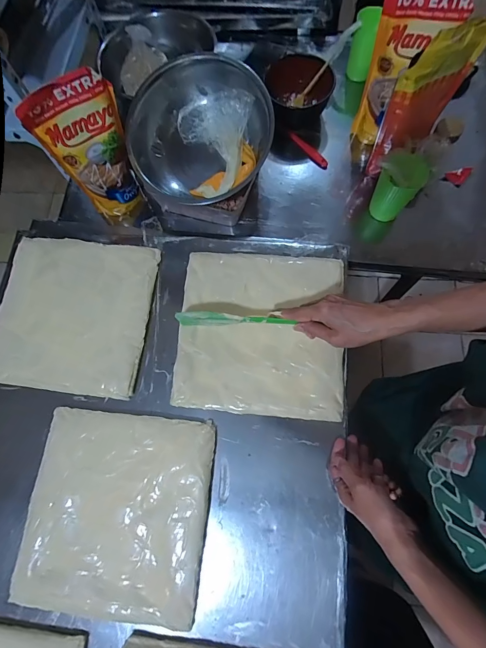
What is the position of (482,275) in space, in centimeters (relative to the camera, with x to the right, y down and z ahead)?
(45.0, -9.1, 61.9)

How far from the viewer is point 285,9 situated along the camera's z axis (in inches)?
30.38

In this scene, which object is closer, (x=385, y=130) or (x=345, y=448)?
(x=345, y=448)

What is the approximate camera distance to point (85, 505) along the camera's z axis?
0.458 m

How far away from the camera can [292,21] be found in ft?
2.585

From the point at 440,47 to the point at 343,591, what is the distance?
74.9 centimetres

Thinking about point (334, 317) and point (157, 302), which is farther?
point (157, 302)

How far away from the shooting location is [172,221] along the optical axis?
694mm

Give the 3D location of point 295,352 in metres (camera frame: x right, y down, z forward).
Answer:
(0.079, 0.042, 0.496)

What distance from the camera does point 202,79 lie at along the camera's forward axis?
0.605m

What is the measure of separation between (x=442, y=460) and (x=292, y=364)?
231 millimetres

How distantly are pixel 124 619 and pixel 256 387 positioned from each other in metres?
0.339

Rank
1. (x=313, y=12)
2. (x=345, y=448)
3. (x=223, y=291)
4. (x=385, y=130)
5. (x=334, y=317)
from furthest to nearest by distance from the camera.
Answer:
(x=313, y=12) → (x=385, y=130) → (x=223, y=291) → (x=345, y=448) → (x=334, y=317)

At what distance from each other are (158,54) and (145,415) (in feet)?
2.575

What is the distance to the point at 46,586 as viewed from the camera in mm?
432

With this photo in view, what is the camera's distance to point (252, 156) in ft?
2.050

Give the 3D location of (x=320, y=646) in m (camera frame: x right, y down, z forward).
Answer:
(0.097, 0.405, 0.414)

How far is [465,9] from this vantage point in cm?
49.3

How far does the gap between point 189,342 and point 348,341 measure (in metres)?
0.238

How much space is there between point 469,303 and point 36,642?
66.6 cm

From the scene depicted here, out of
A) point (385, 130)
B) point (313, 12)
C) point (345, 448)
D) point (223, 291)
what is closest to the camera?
point (345, 448)

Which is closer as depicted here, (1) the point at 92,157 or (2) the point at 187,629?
(2) the point at 187,629

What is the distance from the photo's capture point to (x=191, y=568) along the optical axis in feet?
1.415
